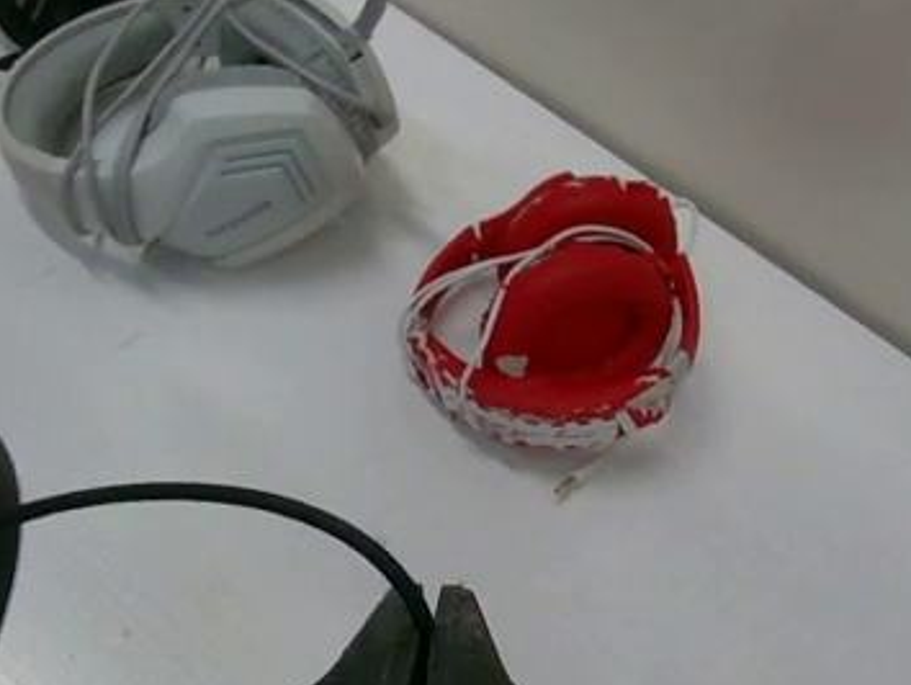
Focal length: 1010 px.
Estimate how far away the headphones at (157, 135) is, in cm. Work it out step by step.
Physical size ≈ 19.0 cm
Endpoints: (18, 179), (380, 67)
Size in pixels = √((380 - 18)² + (179 - 67)²) = 379 px
Depth = focal length × physical size / size in pixels = 1010 × 19.0 / 379 = 50.6 cm
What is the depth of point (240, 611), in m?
0.435
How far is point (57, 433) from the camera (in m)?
0.470
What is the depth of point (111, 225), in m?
0.496
